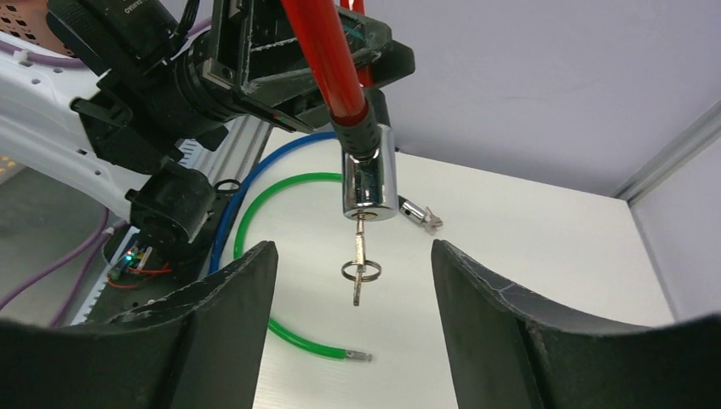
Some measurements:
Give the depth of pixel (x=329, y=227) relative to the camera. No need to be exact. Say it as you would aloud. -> Fifty-seven centimetres.
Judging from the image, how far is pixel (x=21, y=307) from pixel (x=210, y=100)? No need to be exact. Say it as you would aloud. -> Forty-one centimetres.
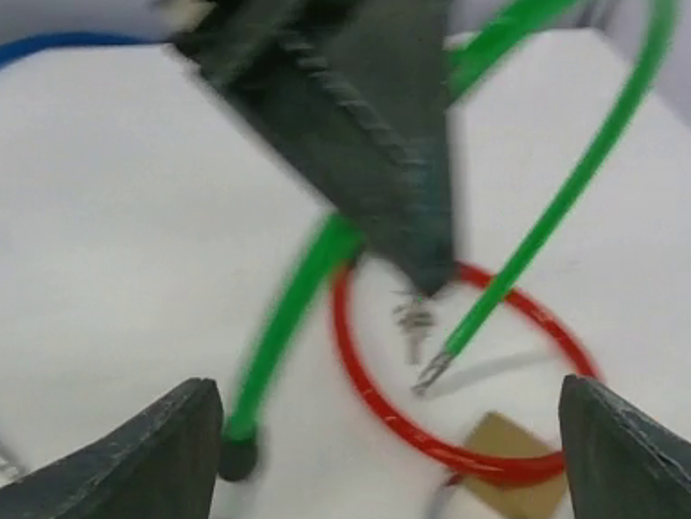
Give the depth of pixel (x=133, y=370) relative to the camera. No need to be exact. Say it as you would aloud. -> Forty-seven centimetres.
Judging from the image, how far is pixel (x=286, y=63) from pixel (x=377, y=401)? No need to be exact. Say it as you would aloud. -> Twenty-nine centimetres.
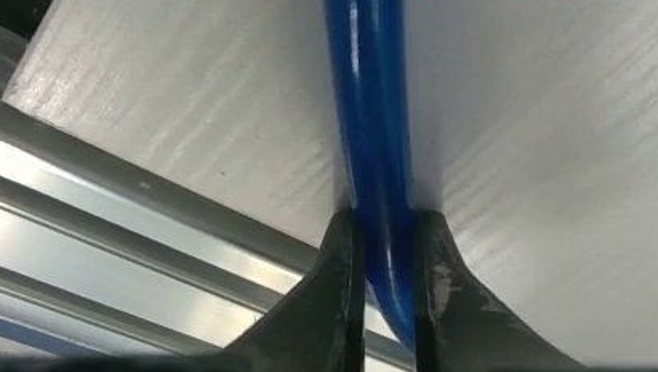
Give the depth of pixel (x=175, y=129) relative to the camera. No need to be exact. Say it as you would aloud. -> Thirteen centimetres.
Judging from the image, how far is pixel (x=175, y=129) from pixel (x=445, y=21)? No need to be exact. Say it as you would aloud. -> Five centimetres.
